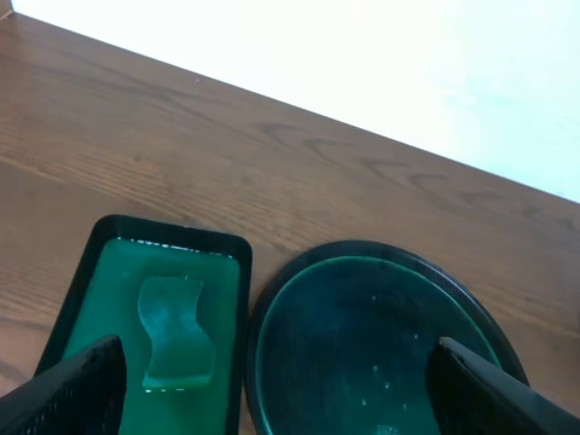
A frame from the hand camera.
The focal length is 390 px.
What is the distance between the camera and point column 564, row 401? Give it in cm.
51.8 cm

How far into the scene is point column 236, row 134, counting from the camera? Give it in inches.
26.9 in

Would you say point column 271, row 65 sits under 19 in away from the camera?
No

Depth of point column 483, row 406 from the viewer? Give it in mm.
72 mm

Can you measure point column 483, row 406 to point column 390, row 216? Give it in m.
0.600 m

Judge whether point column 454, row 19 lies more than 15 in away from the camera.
Yes

